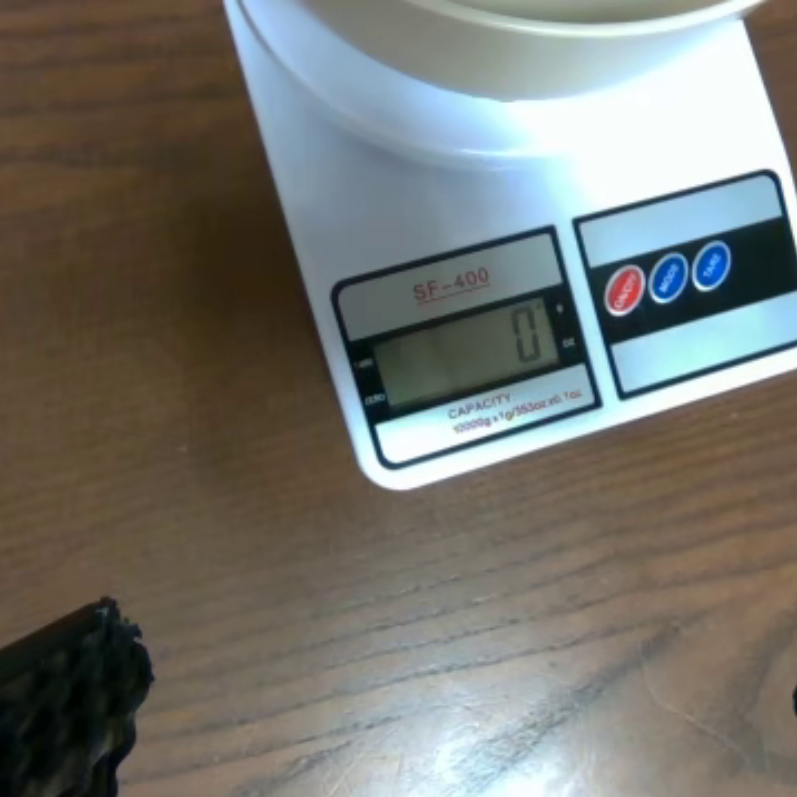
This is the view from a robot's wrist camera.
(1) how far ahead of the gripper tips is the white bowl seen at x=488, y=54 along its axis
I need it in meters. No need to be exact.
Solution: around 0.08 m
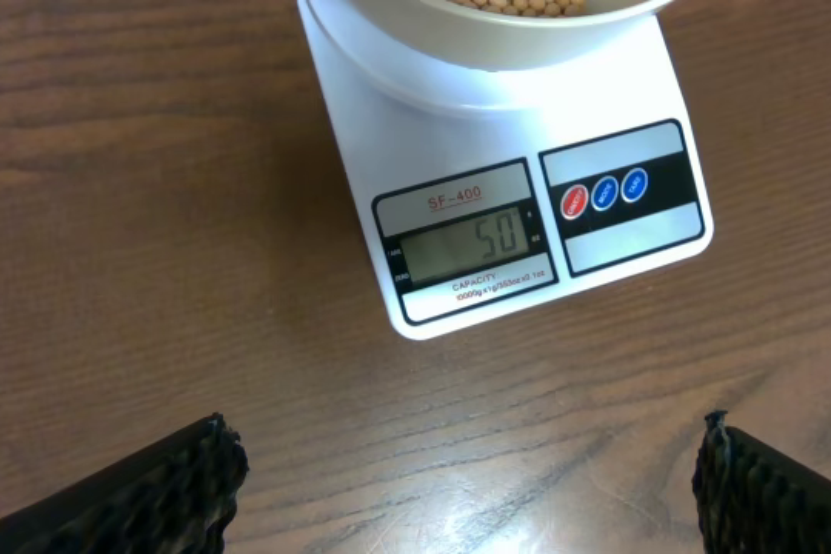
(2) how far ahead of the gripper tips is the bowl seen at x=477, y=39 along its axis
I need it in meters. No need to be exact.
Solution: around 0.09 m
